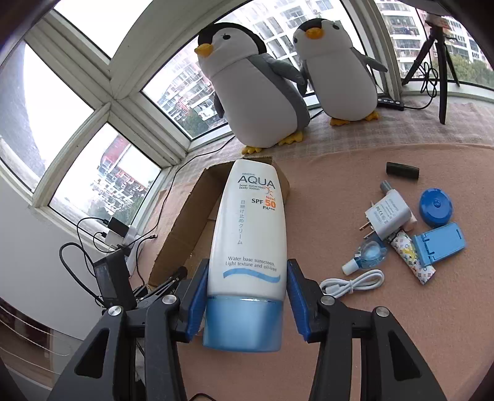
Prompt: Measure the width of the sunscreen tube from the image. Report lengths in m. Leave out the unit.
Response: 0.045

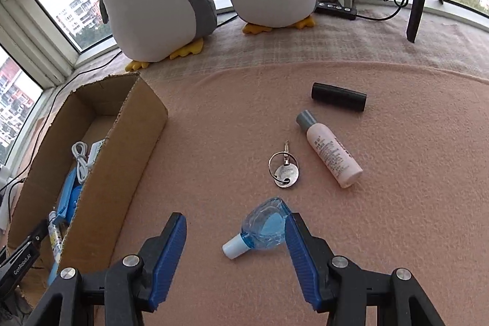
Prompt: Measure the width of the small blue bottle at pixel (265,229) from the image. Report lengths in m. Leave out the unit.
Response: 0.029

